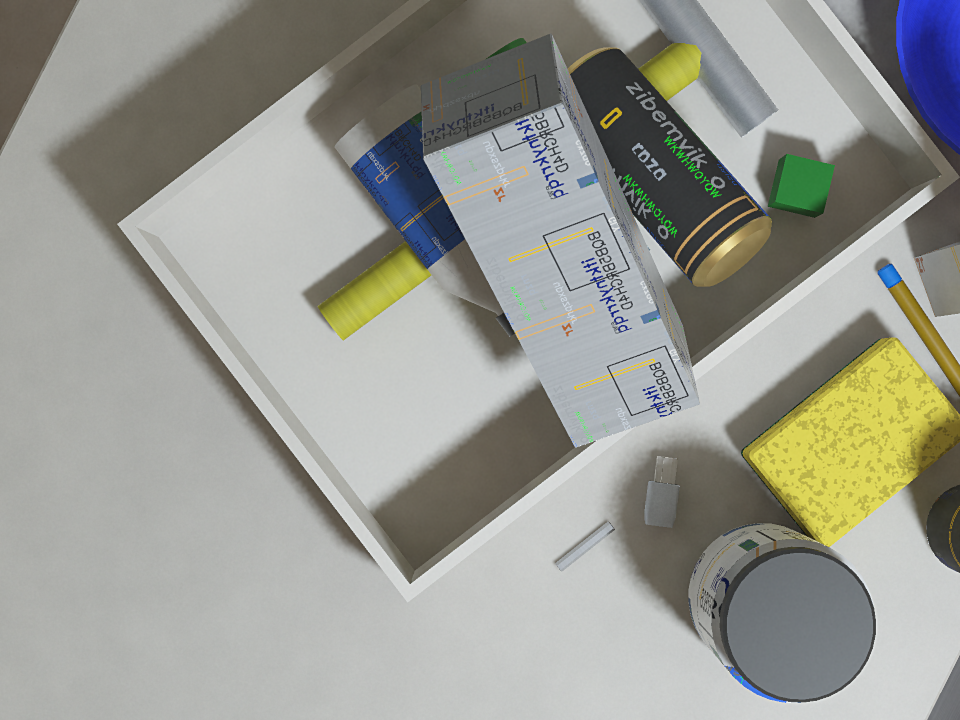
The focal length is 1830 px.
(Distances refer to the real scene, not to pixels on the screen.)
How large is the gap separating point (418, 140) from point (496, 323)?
0.435 ft

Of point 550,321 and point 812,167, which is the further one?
point 812,167

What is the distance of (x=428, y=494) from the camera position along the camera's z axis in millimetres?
1066

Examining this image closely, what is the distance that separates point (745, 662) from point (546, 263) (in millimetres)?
230

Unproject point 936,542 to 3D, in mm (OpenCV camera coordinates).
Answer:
(261, 104, 1043)

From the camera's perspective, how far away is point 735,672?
3.128 feet

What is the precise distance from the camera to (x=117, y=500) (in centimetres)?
107.0

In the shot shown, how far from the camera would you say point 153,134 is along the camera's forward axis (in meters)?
1.072

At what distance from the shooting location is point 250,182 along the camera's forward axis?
3.506 ft

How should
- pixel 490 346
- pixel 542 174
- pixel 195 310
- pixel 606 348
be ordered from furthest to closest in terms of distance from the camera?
pixel 490 346 → pixel 195 310 → pixel 606 348 → pixel 542 174

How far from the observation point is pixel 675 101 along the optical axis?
1.069 m

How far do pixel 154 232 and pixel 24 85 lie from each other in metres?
0.433

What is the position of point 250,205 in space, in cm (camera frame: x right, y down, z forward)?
(-13.4, -9.0, 106.9)

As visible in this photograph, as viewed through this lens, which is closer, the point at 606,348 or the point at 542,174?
the point at 542,174

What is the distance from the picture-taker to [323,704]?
1.068m

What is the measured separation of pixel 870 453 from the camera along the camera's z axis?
103.3 centimetres

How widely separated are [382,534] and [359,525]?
51 millimetres
